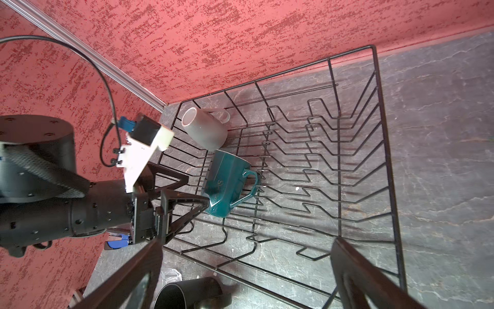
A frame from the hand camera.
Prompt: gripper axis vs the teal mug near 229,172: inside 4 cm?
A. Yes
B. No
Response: B.

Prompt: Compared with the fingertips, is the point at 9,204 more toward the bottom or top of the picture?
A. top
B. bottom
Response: A.

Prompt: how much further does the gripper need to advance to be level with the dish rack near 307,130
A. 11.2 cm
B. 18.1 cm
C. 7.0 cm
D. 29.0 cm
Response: D.

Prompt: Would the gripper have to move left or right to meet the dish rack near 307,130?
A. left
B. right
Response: B.

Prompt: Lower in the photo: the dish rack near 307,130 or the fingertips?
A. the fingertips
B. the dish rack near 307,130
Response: A.

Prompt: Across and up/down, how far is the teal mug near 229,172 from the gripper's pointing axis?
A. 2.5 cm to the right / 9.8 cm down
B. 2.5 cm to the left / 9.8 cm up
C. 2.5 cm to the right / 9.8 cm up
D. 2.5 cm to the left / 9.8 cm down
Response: D.

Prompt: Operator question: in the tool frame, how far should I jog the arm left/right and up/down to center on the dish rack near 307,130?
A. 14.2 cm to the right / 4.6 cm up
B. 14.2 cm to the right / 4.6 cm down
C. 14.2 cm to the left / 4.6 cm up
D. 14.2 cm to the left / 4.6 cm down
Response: B.

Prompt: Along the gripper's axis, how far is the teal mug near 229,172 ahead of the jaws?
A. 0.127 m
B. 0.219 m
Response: B.

